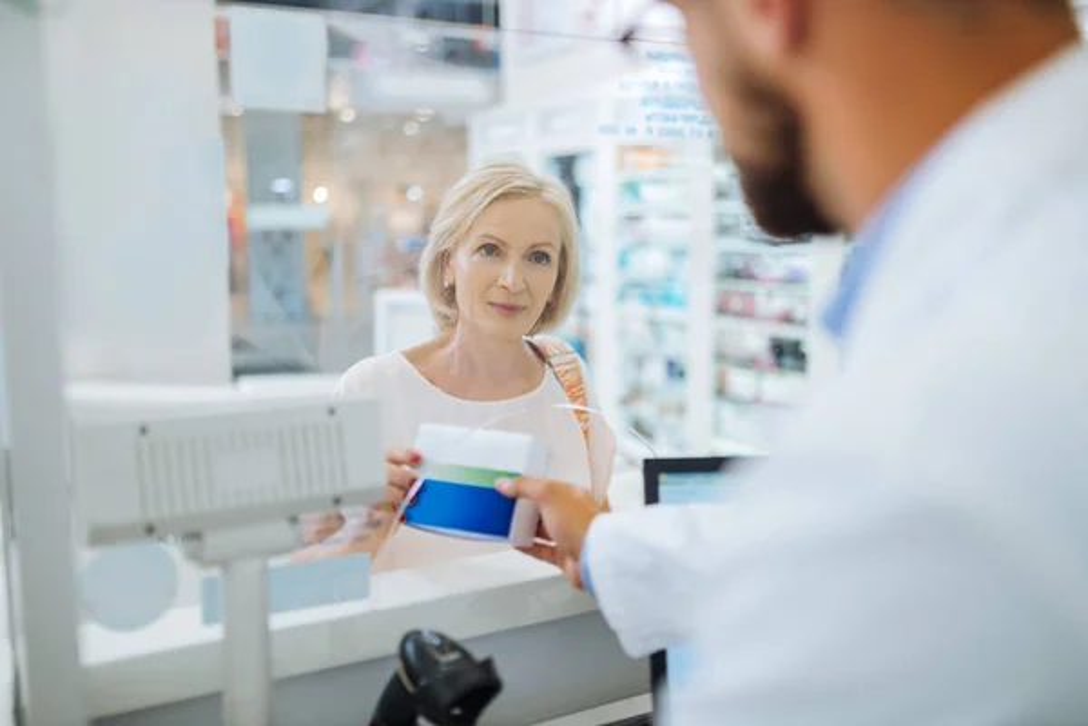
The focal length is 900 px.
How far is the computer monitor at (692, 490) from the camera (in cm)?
113.7
